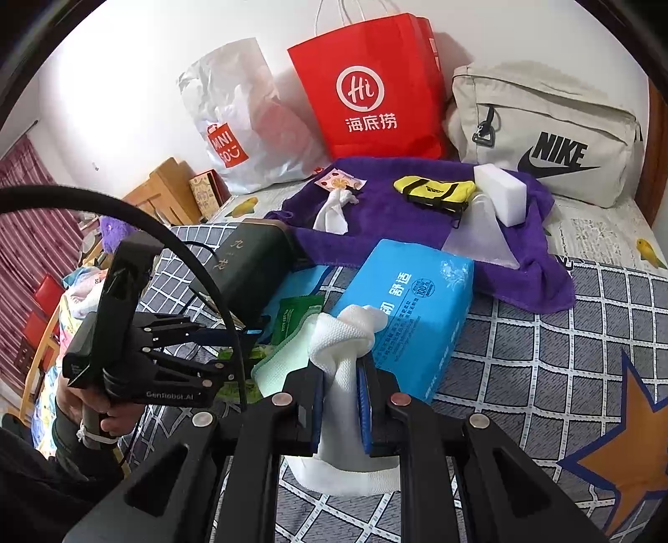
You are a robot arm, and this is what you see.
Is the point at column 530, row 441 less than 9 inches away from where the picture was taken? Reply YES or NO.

YES.

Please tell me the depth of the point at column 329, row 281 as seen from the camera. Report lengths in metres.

0.289 metres.

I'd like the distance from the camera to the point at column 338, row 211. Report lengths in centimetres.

33.3 centimetres, roughly.

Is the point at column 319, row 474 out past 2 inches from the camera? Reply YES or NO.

YES.

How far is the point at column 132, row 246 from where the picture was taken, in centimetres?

Depth: 11.4 centimetres.

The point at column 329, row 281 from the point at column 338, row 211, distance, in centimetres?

The distance is about 10.5 centimetres.

